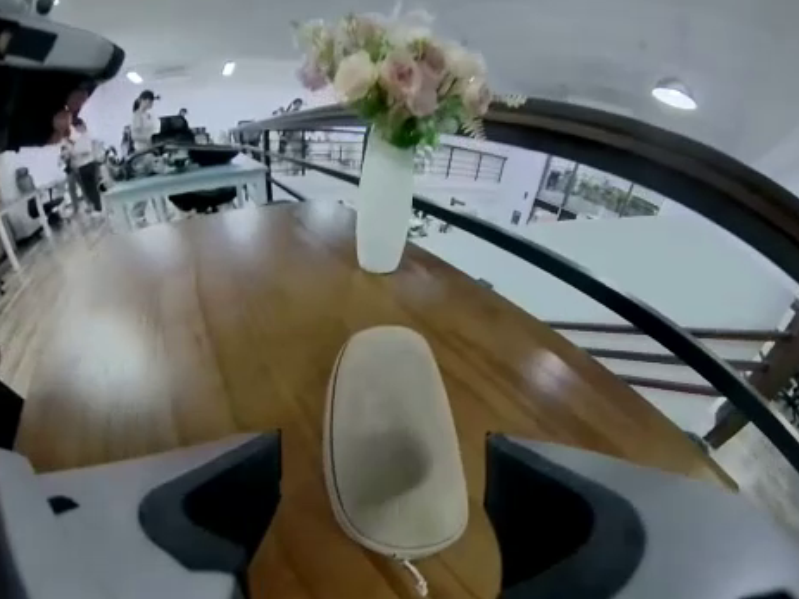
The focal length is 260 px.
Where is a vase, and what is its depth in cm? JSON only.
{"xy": [385, 206], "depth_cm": 32.1}
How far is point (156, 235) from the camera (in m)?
0.44
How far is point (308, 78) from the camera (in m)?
0.21
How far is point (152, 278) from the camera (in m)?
0.32
